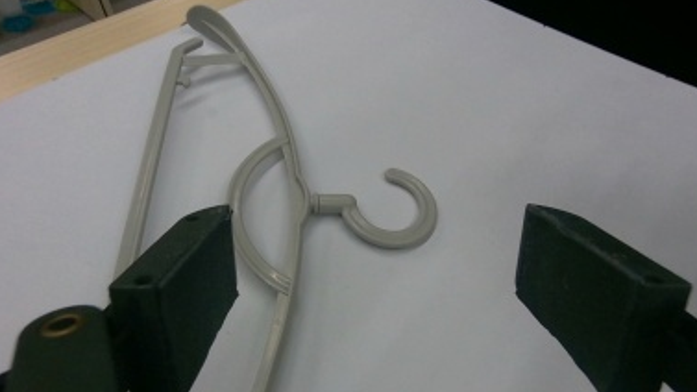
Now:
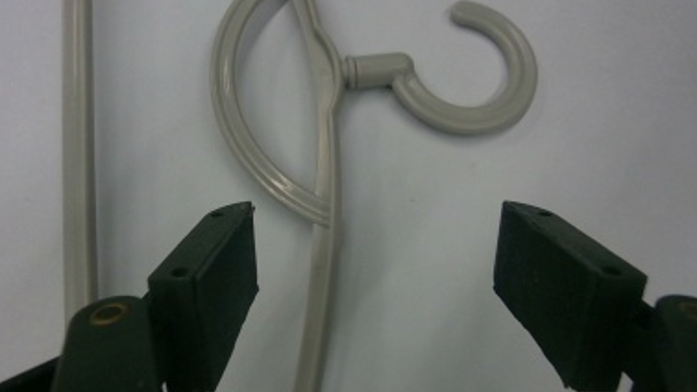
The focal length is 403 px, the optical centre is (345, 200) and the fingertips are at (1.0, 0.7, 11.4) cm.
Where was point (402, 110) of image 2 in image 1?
[347, 230]
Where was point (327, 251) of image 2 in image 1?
[283, 311]
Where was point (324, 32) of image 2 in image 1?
[302, 178]
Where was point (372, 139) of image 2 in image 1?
[325, 246]
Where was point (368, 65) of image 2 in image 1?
[327, 200]
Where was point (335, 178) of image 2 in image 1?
[297, 262]
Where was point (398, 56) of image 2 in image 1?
[347, 196]
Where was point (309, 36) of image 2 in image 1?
[292, 179]
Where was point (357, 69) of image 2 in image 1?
[320, 201]
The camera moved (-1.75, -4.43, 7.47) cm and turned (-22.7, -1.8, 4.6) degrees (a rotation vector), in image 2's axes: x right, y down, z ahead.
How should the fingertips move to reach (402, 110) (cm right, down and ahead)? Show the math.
In image 1: (347, 230)
Lens distortion: small
With the camera's turn undone = (347, 230) rotated by (22.7, 1.8, -4.6) degrees = (356, 65)
Shift in x = 356 - 402 = -46 px
Pixels from centre = 356 - 345 = 11 px
Depth = (focal length * move right - pixels from centre * move ahead) / shift = (403 * (-1.75) - 11 * 7.47) / (-46) = (-705.25 - 82.17) / (-46) = -787.42 / (-46) = 17.1 cm
Right of the camera = (x - centre x) * depth / focal length = (402 - 345) * 17.1 / 403 = 2.4 cm
Down from the camera = (y - centre y) * depth / focal length = (110 - 200) * 17.1 / 403 = -3.8 cm
From the fingertips = (right, down, depth) - fingertips = (2.4, -3.8, 17.1) - (1.0, 0.7, 11.4) = (1.4, -4.5, 5.7) cm
If I closed now, would that point be between the fingertips? no
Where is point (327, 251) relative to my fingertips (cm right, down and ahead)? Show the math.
In image 1: (283, 311)
Lens distortion: small
With the camera's turn undone = (283, 311) rotated by (22.7, 1.8, -4.6) degrees = (300, 152)
Shift in y = 152 - 251 = -99 px
Pixels from centre = 152 - 200 = -48 px
Depth = (focal length * move down - pixels from centre * move ahead) / shift = (403 * (-4.43) - (-48) * 7.47) / (-99) = (-1785.29 - (-358.56)) / (-99) = -1426.73 / (-99) = 14.4 cm
Right of the camera = (x - centre x) * depth / focal length = (327 - 345) * 14.4 / 403 = -0.6 cm
Down from the camera = (y - centre y) * depth / focal length = (251 - 200) * 14.4 / 403 = 1.8 cm
From the fingertips = (right, down, depth) - fingertips = (-0.6, 1.8, 14.4) - (1.0, 0.7, 11.4) = (-1.6, 1.1, 3.0) cm
If I closed now, would that point be between the fingertips? no
